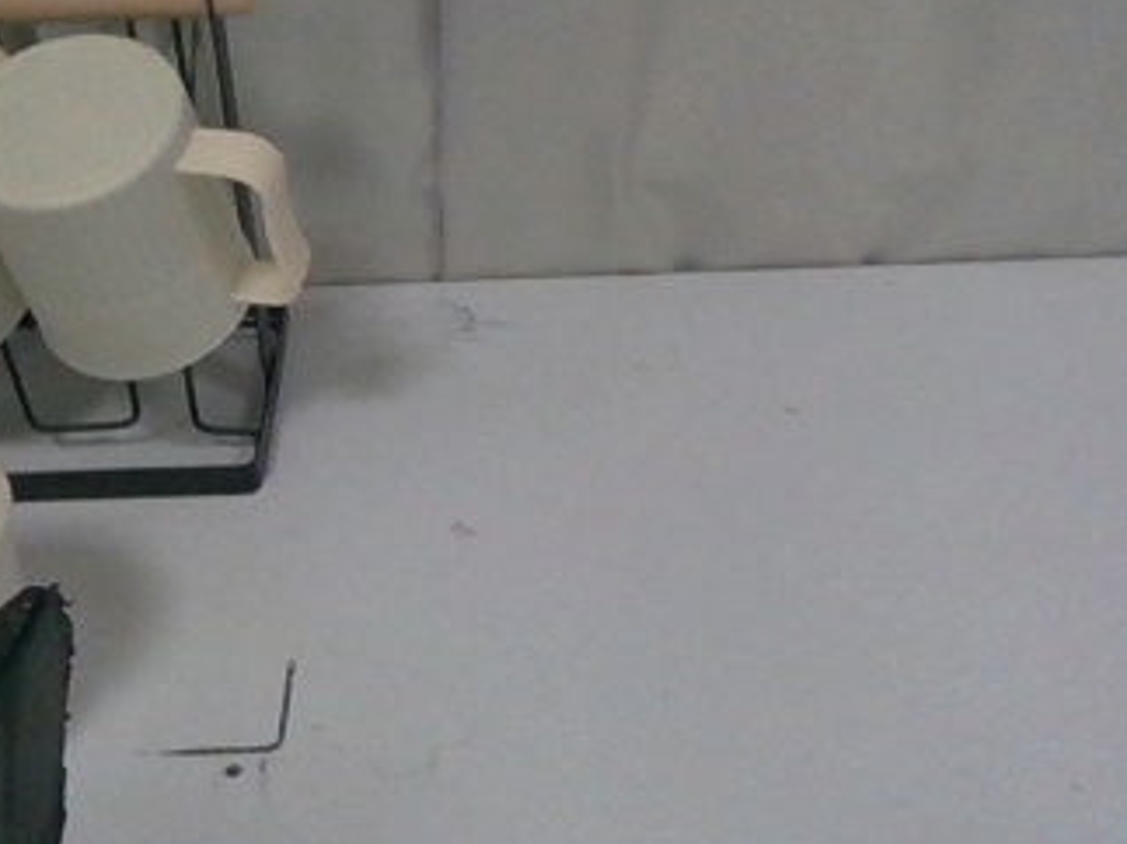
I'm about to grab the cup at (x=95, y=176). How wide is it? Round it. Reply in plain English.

Looks like 9 centimetres.

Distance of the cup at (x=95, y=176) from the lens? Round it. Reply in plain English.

Approximately 42 centimetres.

